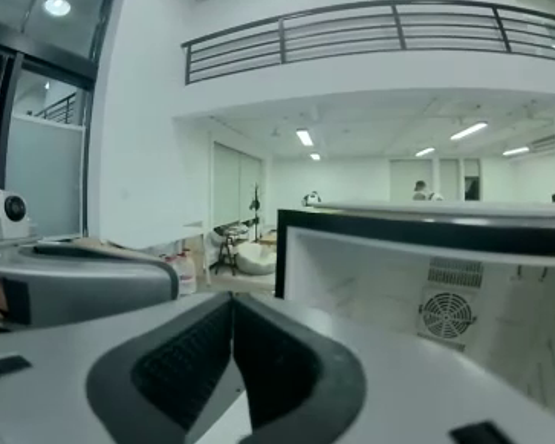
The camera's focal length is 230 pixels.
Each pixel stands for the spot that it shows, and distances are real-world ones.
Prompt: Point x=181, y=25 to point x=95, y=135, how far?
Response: Approximately 245 cm.

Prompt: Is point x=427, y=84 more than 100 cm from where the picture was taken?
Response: Yes

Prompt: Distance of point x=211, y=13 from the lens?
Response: I'd say 273 cm.

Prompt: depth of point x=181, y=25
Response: 266 cm.

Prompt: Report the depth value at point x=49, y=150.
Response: Maybe 157 cm.

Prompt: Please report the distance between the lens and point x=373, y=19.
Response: The camera is 223 cm from point x=373, y=19.

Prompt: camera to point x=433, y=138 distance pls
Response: It's 462 cm away.

